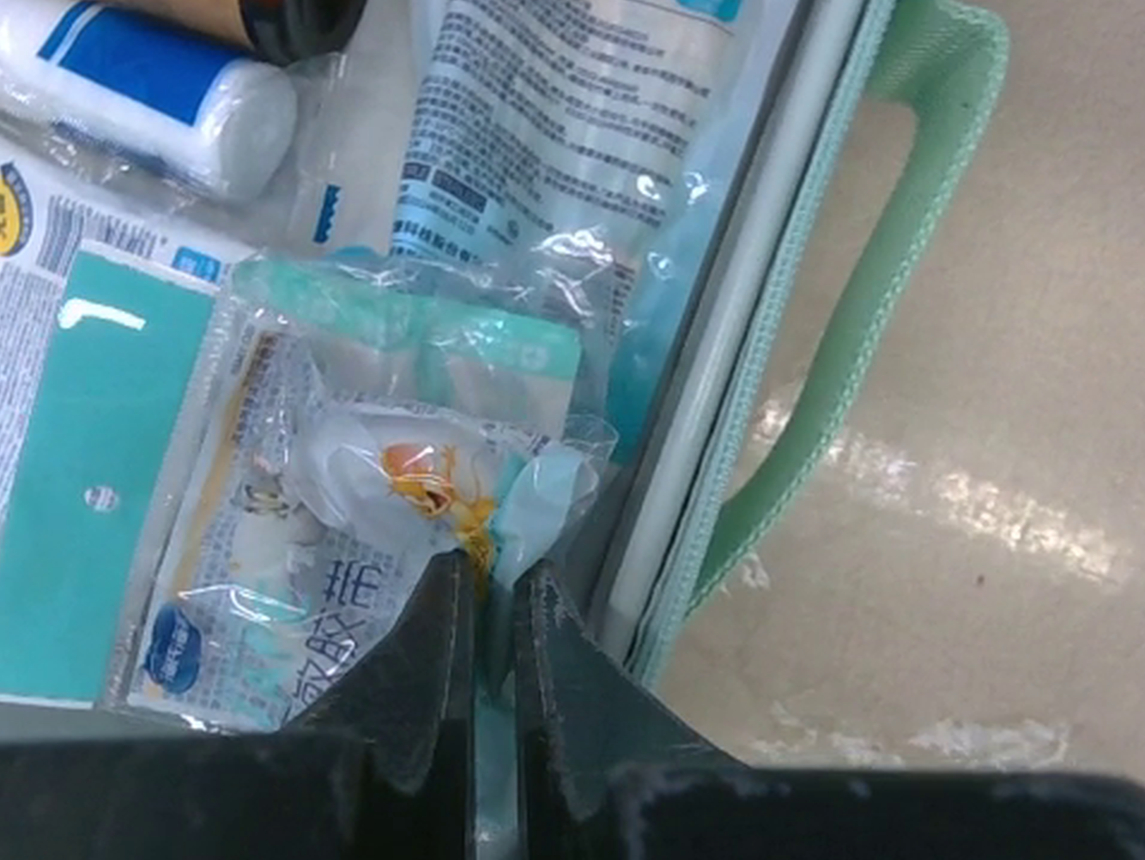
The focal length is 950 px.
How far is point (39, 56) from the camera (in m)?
0.191
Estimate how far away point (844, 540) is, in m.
0.210
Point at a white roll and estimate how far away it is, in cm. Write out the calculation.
Pixel: (108, 75)
Edge pixels: (71, 133), (123, 10)
Size in pixels = sqrt((123 - 71)**2 + (133 - 10)**2) = 134 px
True size ~ 2.7 cm
Distance = focal length * true size / size in pixels = 950 * 2.7 / 134 = 19.1 cm
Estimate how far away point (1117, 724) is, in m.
0.203
